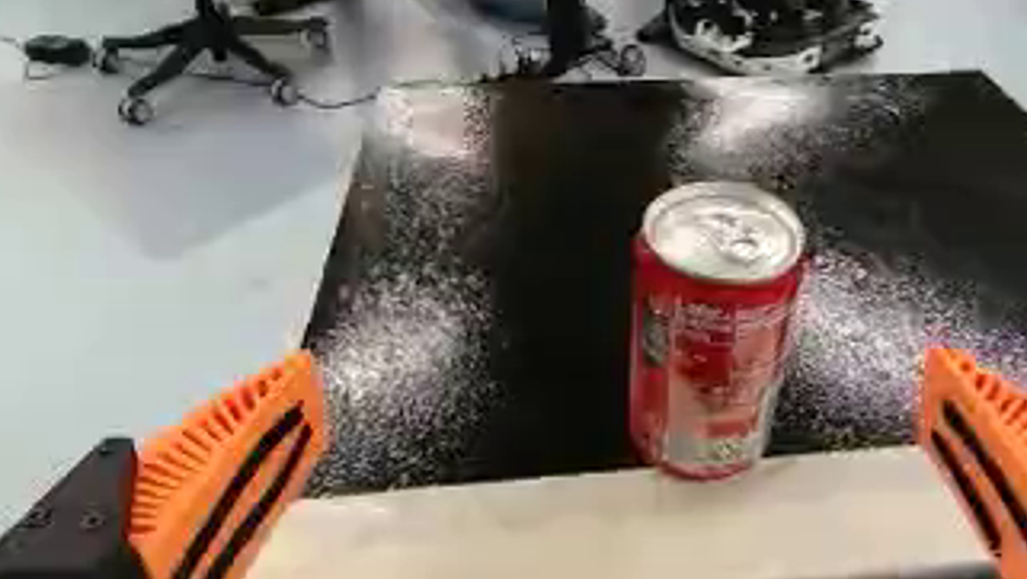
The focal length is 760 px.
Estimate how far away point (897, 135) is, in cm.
52.1
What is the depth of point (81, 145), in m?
1.93
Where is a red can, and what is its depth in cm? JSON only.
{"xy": [715, 247], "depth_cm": 25.4}
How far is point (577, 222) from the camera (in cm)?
42.4
